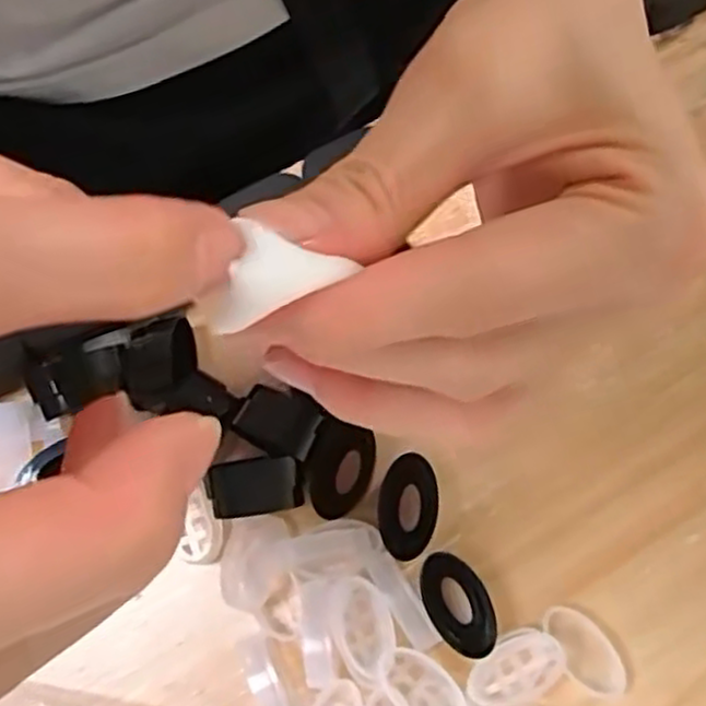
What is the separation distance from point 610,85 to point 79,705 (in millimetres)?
248

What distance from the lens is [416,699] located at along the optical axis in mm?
250

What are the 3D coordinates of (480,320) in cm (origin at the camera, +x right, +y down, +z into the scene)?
(2.2, -0.6, 13.1)

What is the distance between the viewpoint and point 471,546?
0.268 meters

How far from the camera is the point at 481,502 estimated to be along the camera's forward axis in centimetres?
27.2

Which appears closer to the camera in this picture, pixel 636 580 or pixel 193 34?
pixel 636 580

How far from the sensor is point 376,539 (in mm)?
265

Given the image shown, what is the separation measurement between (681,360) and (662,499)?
0.166ft

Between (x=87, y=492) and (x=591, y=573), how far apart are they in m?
0.212

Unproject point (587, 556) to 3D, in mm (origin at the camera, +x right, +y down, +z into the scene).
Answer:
(83, 71, 266)

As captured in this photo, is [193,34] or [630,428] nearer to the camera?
[630,428]

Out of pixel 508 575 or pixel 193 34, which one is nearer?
pixel 508 575

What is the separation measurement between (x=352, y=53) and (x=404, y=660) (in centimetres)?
25.8

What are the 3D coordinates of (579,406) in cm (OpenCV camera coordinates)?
(8.3, 1.9, 27.6)

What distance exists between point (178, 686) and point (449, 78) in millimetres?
222

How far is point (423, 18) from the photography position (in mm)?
351

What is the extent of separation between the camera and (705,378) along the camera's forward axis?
269 mm

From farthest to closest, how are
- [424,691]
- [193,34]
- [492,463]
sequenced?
[193,34]
[492,463]
[424,691]

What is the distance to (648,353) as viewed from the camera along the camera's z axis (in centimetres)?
27.3

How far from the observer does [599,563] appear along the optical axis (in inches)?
10.43

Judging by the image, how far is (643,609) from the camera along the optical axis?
26.0cm

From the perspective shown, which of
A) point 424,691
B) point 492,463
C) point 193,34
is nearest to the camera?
point 424,691
